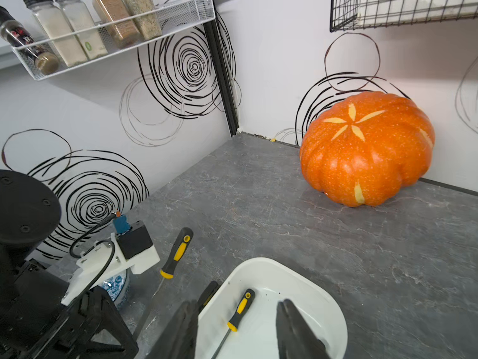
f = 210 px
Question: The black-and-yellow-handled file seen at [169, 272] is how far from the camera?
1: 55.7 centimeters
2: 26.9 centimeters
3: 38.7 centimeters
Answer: 2

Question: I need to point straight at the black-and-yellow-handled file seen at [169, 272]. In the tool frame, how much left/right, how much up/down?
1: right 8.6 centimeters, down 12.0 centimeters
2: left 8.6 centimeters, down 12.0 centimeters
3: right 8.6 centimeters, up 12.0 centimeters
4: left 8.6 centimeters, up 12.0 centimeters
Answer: 2

